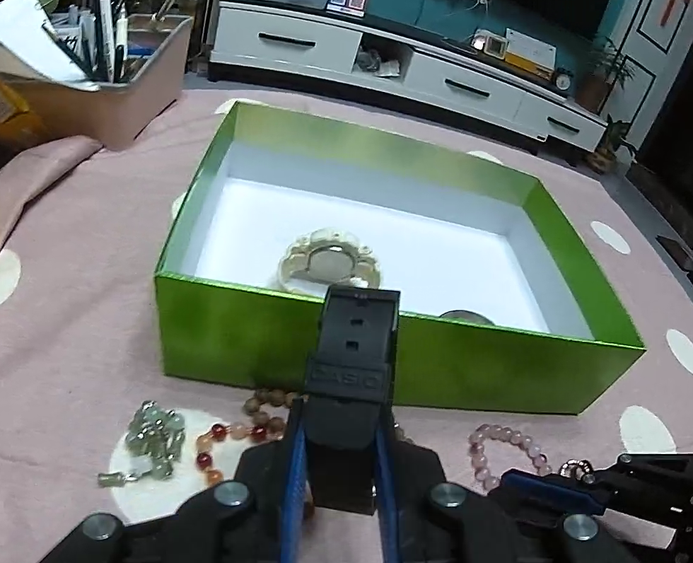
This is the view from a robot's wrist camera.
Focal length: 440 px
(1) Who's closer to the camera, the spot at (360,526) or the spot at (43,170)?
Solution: The spot at (360,526).
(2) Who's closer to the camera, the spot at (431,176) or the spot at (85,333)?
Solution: The spot at (85,333).
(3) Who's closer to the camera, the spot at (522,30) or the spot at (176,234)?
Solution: The spot at (176,234).
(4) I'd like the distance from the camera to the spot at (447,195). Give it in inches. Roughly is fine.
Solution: Around 15 inches.
